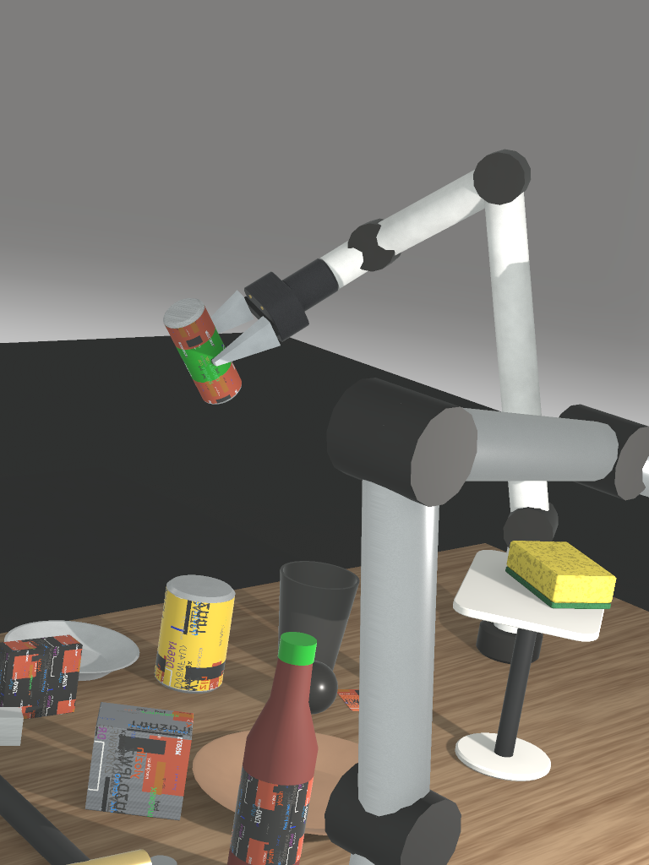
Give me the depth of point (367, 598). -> 1.17 meters
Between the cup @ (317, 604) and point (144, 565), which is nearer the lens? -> the cup @ (317, 604)
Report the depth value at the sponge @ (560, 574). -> 1.72 meters
